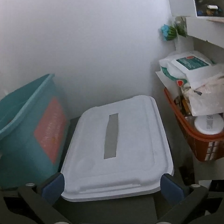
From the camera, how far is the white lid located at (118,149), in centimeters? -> That's 30.6 centimeters.
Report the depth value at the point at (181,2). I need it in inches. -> The point at (181,2) sits about 12.4 inches away.
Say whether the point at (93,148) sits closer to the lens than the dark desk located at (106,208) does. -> No
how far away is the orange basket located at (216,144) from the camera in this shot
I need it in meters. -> Approximately 0.254 meters.
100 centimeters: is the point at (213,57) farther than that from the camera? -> No
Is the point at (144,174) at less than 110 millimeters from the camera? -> No
